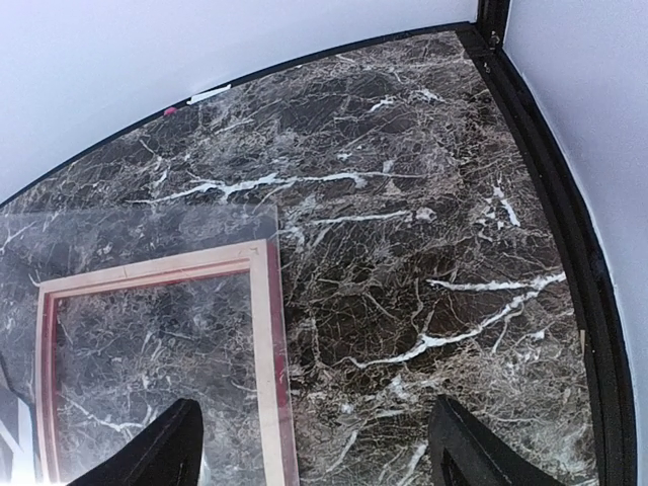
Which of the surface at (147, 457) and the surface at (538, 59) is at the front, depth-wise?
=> surface at (147, 457)
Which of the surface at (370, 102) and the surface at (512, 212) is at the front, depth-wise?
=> surface at (512, 212)
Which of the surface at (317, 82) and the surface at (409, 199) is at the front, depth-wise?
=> surface at (409, 199)
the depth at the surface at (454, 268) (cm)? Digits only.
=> 25.7
